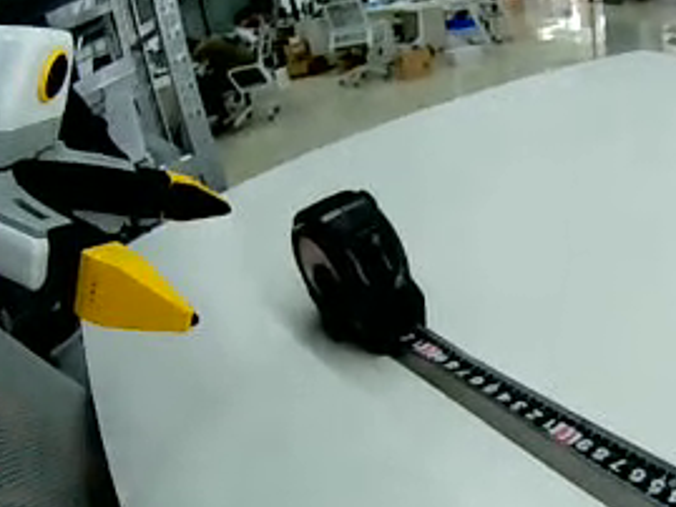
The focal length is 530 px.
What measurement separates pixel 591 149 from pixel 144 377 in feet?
1.573

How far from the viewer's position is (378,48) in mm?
4186

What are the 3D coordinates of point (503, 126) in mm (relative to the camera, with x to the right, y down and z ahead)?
(200, -162, 629)

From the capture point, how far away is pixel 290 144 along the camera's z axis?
3.116 metres

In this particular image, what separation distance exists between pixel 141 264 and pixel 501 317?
0.213 m

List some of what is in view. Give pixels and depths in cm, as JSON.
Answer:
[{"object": "case", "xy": [358, 259], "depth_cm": 29.9}]

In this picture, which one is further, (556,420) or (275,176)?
(275,176)

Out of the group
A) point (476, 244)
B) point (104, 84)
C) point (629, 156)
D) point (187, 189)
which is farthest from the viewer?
point (104, 84)

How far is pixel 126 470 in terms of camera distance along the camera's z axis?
11.57 inches

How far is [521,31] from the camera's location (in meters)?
4.525

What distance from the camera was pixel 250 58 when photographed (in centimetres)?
353.1

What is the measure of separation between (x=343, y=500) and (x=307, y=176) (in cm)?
47.0

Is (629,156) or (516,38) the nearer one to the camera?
(629,156)

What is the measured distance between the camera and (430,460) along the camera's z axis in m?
0.233

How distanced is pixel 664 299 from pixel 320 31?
4.551 m

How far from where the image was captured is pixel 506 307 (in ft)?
1.040

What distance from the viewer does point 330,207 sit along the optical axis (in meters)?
0.319

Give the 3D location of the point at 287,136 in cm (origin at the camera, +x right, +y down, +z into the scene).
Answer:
(-33.5, -72.0, 327.4)
